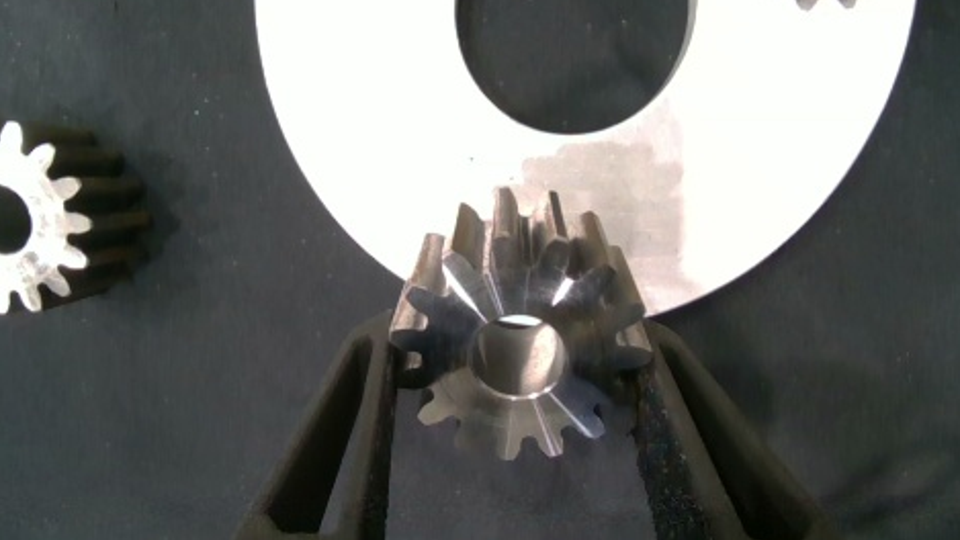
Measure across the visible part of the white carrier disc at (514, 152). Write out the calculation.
Physical size ≈ 12.8 cm
Edges: (291, 152), (860, 152)
Size in the image = 860 − 291 = 569 px
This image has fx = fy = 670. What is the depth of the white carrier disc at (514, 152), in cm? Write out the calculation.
Distance = focal length × physical size / size in the image = 670 × 12.8 / 569 = 15.1 cm
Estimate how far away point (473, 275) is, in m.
0.109
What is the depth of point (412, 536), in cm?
18.6
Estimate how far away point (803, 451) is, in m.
0.172
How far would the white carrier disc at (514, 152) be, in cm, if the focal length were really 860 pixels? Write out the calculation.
Distance = focal length × physical size / size in the image = 860 × 12.8 / 569 = 19.3 cm
